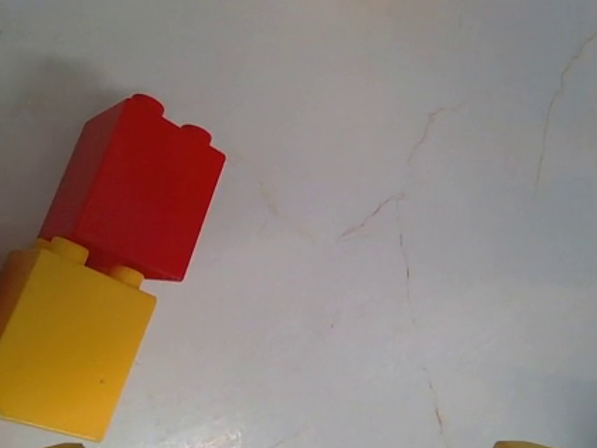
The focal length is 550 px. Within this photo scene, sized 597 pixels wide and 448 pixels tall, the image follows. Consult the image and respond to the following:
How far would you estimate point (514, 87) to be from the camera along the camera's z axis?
1.052 ft

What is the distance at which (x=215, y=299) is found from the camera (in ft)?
0.617

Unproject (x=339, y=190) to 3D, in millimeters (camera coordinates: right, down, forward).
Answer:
(17, -13, 228)

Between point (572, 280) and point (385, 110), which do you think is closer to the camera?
point (385, 110)

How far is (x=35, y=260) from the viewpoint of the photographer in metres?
0.123

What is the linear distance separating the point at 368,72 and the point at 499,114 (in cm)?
10.3

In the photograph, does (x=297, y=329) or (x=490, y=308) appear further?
(x=490, y=308)

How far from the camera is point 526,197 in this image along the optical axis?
325 mm

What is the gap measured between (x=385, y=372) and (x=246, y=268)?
0.088m

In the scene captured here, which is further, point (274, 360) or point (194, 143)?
point (274, 360)

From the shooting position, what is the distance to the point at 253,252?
0.199 m

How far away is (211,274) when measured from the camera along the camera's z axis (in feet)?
0.615

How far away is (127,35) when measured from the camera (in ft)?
0.568

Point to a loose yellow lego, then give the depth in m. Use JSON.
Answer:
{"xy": [55, 340], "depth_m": 0.124}

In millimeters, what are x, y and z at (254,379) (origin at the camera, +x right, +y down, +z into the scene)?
(-16, 57, 197)

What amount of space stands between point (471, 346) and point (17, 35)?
24.1 cm

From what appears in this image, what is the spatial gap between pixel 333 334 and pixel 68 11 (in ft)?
0.482

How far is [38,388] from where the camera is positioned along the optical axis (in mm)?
121
